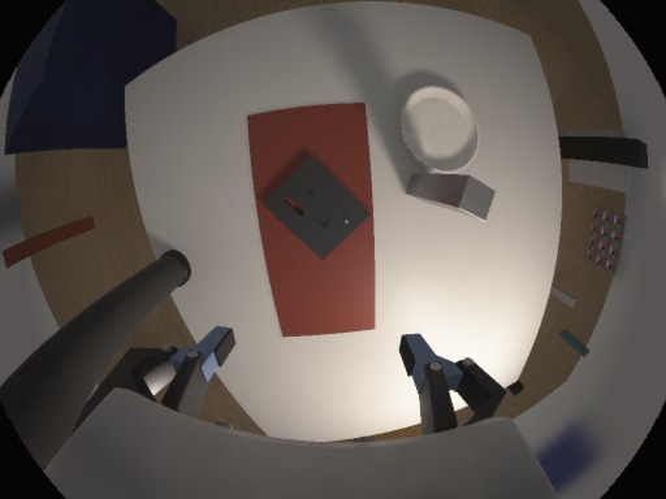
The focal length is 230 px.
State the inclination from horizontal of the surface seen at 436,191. 90 deg
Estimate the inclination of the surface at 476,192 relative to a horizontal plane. 0 deg
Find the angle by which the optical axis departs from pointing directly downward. 18 deg
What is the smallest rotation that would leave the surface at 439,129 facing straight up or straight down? 0 deg
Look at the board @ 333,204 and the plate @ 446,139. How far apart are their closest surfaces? 14.1 centimeters
